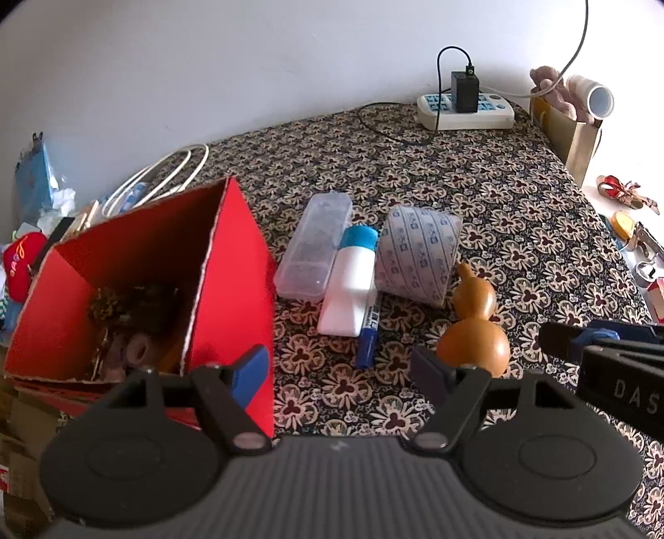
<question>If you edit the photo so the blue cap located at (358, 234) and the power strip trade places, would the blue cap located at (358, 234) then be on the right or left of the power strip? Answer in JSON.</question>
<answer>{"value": "right"}</answer>
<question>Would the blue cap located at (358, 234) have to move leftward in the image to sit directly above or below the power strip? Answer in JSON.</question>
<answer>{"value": "no"}</answer>
